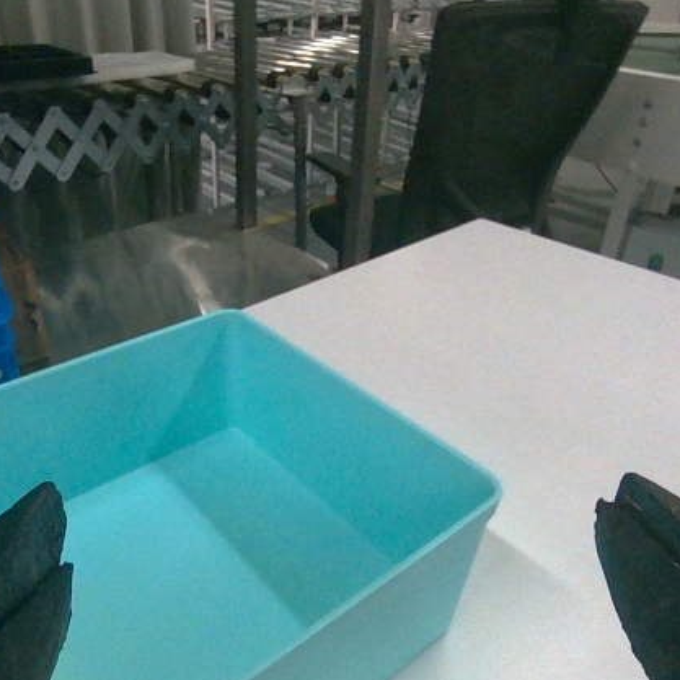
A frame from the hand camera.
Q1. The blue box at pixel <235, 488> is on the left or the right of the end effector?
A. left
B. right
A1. A

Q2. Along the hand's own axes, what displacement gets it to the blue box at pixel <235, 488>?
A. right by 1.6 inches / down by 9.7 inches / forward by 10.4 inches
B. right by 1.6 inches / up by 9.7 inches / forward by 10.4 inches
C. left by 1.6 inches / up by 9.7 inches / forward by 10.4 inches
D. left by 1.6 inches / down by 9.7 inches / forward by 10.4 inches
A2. D

